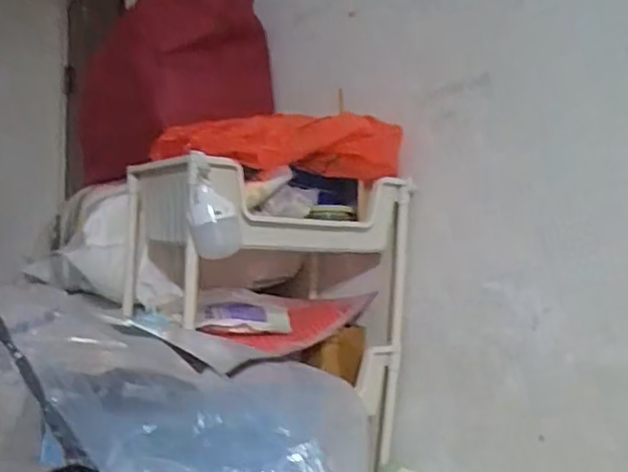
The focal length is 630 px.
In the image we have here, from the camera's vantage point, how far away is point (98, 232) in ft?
3.735

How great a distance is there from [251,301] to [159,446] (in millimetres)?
625

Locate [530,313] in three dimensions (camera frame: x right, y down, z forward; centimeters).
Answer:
(29.7, 10.7, 86.8)

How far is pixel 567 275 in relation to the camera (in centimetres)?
82.1

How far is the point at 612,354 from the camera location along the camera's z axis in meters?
0.778

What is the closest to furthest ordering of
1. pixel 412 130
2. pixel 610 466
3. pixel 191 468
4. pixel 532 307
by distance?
1. pixel 191 468
2. pixel 610 466
3. pixel 532 307
4. pixel 412 130

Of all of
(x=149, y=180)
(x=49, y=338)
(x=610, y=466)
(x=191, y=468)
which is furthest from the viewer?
(x=149, y=180)

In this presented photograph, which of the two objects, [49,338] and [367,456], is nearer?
[49,338]

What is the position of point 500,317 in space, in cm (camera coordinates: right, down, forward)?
(27.0, 11.9, 91.8)

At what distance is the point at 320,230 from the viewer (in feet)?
3.120

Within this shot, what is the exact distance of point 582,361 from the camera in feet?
2.661

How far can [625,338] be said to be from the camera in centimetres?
76.2

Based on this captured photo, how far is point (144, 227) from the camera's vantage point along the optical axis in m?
1.066

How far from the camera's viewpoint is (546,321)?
84.9cm

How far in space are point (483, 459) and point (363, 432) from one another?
21.1 cm

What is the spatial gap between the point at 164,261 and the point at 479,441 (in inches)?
23.24

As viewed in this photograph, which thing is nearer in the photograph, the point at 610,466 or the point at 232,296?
the point at 610,466

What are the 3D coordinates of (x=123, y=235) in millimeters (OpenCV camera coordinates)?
(-339, -1, 1130)

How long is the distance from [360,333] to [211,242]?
378mm

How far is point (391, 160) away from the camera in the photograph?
3.305 feet

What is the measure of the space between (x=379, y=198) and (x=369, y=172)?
0.187ft

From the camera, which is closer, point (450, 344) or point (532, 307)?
point (532, 307)
